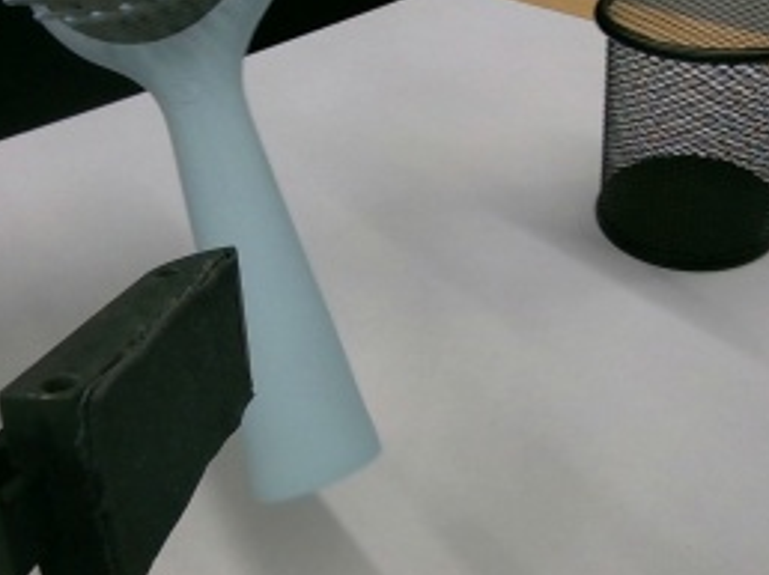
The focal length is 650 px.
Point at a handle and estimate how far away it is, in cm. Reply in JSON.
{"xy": [311, 436], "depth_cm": 14.5}
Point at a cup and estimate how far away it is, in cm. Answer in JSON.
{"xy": [710, 108], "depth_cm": 22.5}
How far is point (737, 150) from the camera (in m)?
0.236
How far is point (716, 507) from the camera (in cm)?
19.0
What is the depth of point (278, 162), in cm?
37.7
